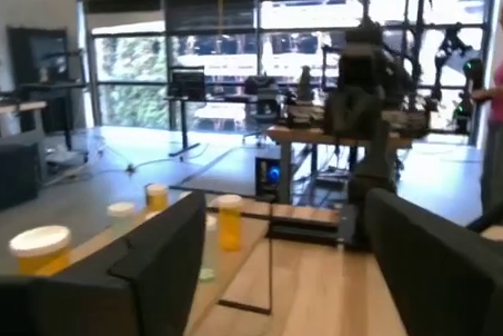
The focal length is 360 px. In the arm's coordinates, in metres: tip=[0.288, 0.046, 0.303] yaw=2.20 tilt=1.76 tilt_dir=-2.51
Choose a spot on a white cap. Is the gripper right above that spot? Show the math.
White cap: pixel (42, 240)
Going straight down, the gripper lands: below the image
Gap right in the image ≈ -0.193 m
Gap up in the image ≈ 0.186 m
Image right, in the arm's axes = (cos(yaw), sin(yaw)) = (cos(2.20), sin(2.20)) = (-0.589, 0.808)
Image up, in the arm's axes = (-sin(yaw), cos(yaw)) = (-0.808, -0.589)
Move = gap right · image right + gap up · image up = -0.193 · (-0.589, 0.808) + 0.186 · (-0.808, -0.589) = (-0.037, -0.265) m
Target = tip + move = (0.288, 0.046) + (-0.037, -0.265) = (0.251, -0.219) m
Length of the move = √((-0.037)² + (-0.265)²) = 0.268 m
Lined up (within 0.02 m)? 0.268 ≥ 0.02, so no
